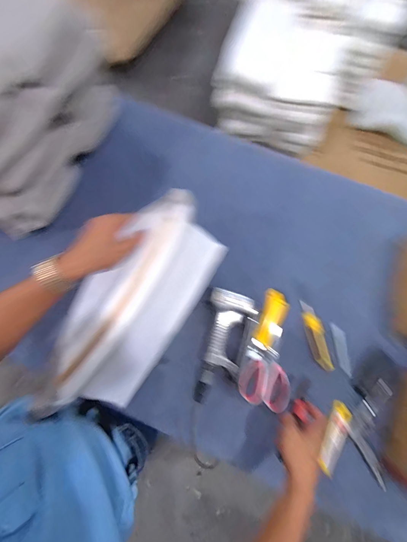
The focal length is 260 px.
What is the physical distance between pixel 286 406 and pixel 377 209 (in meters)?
0.616

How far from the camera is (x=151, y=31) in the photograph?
192.9cm

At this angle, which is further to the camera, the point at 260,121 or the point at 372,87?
the point at 372,87

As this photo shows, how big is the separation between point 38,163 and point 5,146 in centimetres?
8.1

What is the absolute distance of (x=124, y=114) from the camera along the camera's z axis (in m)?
0.683

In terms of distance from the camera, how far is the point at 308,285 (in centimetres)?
88.2

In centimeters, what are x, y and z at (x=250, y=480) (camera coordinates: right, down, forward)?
(21.7, 96.3, 119.8)

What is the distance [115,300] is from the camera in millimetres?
435

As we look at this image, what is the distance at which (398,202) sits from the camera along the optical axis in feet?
2.437

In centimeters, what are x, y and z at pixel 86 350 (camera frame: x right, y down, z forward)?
(-18.9, 12.8, 42.1)

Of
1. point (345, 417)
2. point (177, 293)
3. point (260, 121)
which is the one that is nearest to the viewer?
point (177, 293)

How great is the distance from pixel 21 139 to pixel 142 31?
208.1 centimetres

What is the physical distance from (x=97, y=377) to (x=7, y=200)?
0.419m

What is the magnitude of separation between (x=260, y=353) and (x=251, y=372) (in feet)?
0.153

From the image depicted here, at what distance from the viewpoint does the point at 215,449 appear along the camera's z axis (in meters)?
0.593

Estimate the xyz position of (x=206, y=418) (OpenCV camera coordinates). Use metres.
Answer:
(0.007, 0.342, 0.605)

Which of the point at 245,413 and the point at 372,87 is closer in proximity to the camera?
the point at 245,413

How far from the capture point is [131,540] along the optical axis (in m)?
1.105

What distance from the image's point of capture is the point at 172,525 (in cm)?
115.2

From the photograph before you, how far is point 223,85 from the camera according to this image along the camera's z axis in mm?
1074

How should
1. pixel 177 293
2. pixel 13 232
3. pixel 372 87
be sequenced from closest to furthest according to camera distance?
pixel 177 293
pixel 13 232
pixel 372 87

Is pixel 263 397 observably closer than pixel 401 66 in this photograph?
Yes

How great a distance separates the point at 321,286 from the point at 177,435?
61.9cm
